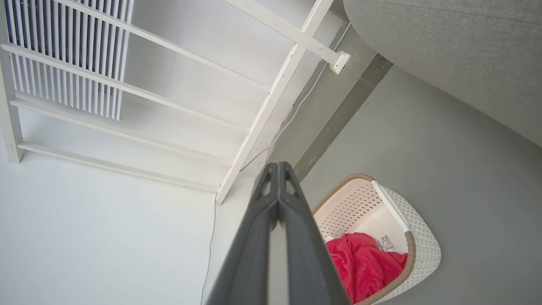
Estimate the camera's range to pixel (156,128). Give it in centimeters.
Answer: Pixel (156,128) sits about 101.0 centimeters away.
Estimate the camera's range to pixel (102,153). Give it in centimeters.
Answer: Pixel (102,153) sits about 88.0 centimeters away.
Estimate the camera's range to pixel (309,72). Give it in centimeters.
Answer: Pixel (309,72) sits about 96.9 centimeters away.
